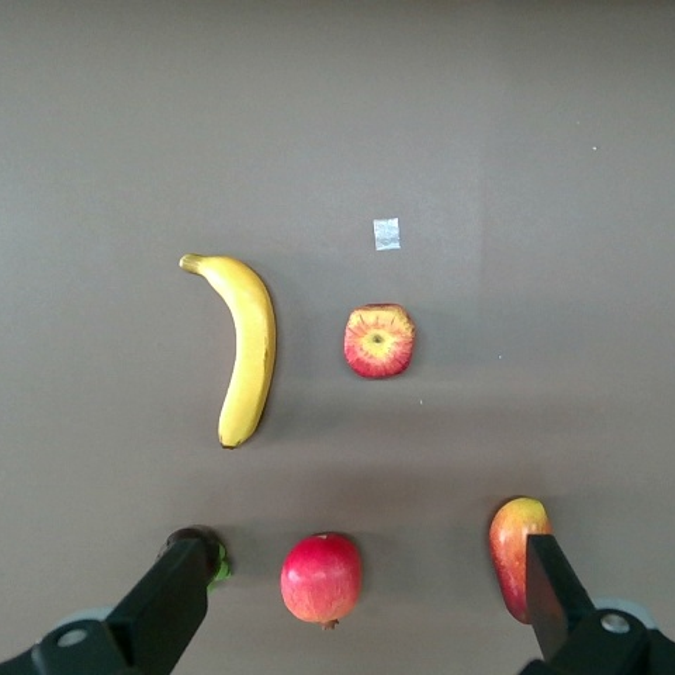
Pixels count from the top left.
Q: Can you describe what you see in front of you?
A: A yellow banana and several reddish fruits are spread out on a plain grey surface, along with a small silvery square. Two dark gripper fingers reach in from the bottom corners, and a dark object with a bit of green is partly hidden by the left one.
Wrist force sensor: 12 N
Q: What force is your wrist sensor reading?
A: My wrist force sensor is reading 12 N.
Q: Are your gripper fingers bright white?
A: No, the gripper fingers are black.
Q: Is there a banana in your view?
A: Yes, there is a yellow banana lying on the grey surface.
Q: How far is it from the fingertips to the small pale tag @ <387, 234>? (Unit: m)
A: 0.404 m
